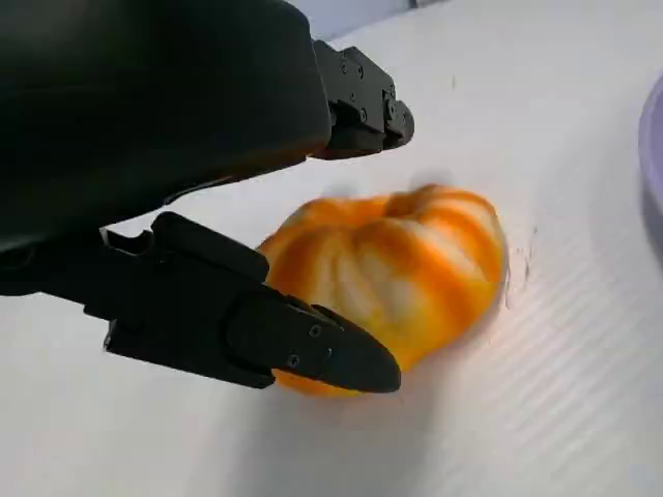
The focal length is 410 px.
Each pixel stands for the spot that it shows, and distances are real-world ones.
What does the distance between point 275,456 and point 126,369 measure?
12.8cm

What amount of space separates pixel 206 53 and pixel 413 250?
9.1 centimetres

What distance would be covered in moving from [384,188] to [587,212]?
4.14 inches

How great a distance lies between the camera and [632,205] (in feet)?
0.51

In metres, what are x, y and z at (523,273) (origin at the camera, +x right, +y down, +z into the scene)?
(0.072, 0.009, 0.158)

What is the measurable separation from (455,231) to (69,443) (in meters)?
0.23

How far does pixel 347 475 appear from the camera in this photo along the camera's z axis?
0.14m

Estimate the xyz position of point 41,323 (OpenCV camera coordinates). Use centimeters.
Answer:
(-23.5, 5.9, 32.2)

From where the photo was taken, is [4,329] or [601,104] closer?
[601,104]

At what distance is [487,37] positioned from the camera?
0.29 metres

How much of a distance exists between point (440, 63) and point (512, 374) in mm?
245

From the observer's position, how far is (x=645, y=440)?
0.11 metres

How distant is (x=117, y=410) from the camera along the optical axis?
22.1cm

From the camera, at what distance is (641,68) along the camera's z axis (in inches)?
7.80

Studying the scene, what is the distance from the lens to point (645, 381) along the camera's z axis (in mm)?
117

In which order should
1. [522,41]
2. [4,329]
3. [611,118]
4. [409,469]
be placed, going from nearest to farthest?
[409,469]
[611,118]
[522,41]
[4,329]

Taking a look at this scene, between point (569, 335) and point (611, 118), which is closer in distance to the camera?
point (569, 335)

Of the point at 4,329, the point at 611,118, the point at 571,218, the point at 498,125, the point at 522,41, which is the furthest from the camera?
the point at 4,329

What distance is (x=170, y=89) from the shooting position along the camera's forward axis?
0.06 metres

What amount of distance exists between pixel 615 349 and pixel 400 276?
0.07 meters

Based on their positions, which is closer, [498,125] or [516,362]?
[516,362]

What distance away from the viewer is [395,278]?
0.14 m

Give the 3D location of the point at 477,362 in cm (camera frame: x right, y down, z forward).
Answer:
(4.9, 4.0, 14.3)
